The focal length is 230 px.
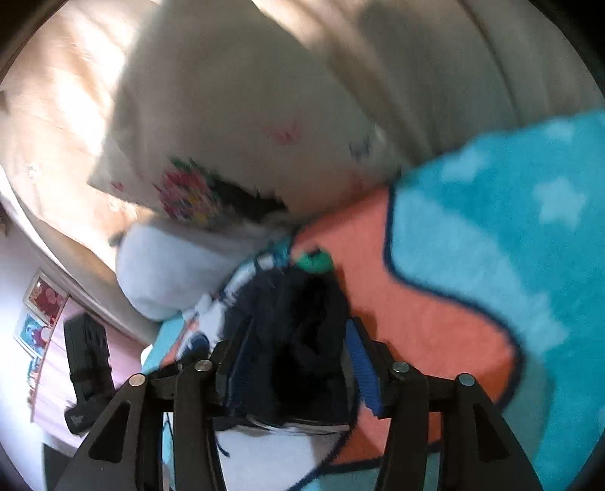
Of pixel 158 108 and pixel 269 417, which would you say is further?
pixel 158 108

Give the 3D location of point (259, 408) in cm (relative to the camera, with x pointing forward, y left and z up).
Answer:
(11.1, 2.2, -8.4)

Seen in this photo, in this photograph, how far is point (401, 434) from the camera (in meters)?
0.04

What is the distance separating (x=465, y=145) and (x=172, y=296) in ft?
1.57

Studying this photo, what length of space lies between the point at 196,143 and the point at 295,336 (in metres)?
0.18

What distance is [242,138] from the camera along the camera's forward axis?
17.3 cm

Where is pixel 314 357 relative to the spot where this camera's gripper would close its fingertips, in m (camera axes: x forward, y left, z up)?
(-0.003, -0.008, -0.020)

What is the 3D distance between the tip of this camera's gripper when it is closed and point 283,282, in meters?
0.04

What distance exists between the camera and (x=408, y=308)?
5.73 inches

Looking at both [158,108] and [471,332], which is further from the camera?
[158,108]

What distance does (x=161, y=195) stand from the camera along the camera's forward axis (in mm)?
234

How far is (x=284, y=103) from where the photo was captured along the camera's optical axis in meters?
0.15

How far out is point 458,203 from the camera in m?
0.16

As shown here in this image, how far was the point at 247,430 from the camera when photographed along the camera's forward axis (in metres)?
0.16

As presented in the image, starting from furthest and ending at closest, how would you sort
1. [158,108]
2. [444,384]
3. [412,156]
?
[412,156] → [158,108] → [444,384]

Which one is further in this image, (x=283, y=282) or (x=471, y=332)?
(x=283, y=282)

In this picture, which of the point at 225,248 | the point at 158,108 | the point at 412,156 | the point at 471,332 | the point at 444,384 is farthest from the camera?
the point at 225,248

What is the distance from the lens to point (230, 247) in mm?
331

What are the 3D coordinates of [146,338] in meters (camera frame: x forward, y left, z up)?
(0.521, 0.423, -0.221)

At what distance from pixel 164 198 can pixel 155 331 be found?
0.47m

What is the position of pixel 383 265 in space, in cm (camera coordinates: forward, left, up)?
(18.1, -6.9, -0.4)

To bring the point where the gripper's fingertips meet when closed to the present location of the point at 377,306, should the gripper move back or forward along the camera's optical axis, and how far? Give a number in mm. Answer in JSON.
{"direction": "forward", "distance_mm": 35}

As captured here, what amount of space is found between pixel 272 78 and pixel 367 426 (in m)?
0.25

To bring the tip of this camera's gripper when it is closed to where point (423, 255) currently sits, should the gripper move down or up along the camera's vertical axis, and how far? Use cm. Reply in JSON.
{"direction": "up", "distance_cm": 4.0}

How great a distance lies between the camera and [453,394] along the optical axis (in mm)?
59

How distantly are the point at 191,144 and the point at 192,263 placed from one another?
20.4 centimetres

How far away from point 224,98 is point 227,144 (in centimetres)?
4.4
